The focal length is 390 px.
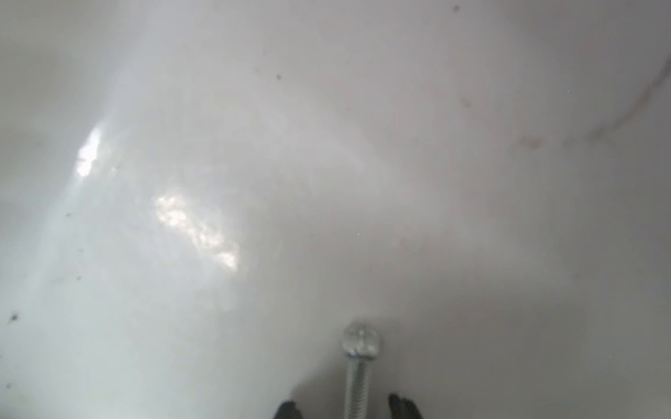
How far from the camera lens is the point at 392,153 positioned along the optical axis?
0.082m

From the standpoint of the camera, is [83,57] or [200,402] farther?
[200,402]

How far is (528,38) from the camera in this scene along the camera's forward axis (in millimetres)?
76

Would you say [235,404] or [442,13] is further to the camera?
[235,404]

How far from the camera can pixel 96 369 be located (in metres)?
0.095

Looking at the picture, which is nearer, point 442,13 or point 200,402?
point 442,13

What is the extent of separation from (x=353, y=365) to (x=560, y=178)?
5.9 cm

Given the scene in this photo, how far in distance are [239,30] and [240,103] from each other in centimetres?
1.3

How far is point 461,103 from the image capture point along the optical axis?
0.079 m

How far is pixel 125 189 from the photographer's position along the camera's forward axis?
84 mm

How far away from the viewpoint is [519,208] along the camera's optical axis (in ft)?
0.276

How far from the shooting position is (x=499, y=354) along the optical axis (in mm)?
91

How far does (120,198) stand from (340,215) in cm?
4.7

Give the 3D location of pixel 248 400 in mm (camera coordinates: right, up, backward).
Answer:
(-21, -43, -97)

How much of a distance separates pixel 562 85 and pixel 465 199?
1.10 inches

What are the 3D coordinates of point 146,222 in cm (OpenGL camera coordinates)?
(-4.1, -0.2, -8.6)

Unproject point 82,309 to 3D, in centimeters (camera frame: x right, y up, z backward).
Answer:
(-5.8, -2.1, -9.1)

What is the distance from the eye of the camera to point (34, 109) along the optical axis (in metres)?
0.076

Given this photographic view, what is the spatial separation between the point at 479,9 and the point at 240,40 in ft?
0.152

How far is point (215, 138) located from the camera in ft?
0.265

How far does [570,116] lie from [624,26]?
0.018m
